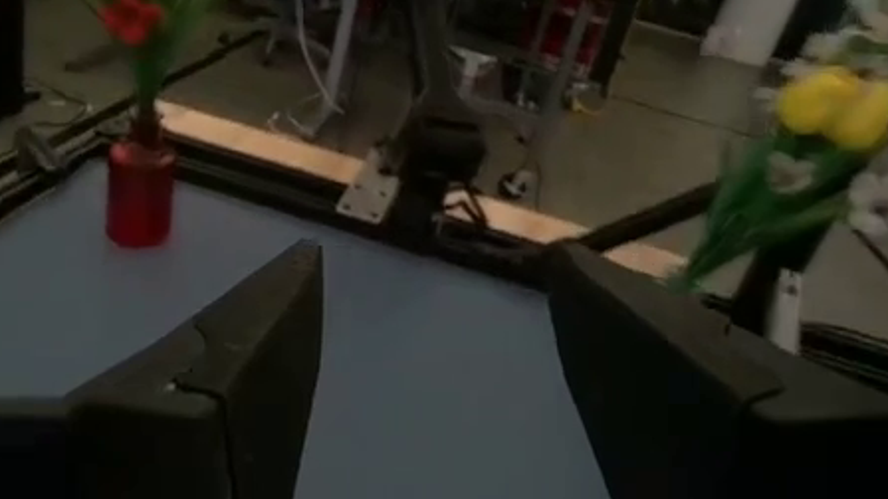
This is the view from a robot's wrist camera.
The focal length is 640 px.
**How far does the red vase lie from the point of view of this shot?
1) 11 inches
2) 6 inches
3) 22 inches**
3

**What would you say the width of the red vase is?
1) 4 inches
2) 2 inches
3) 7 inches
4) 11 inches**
2

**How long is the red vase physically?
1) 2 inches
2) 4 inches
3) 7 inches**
2

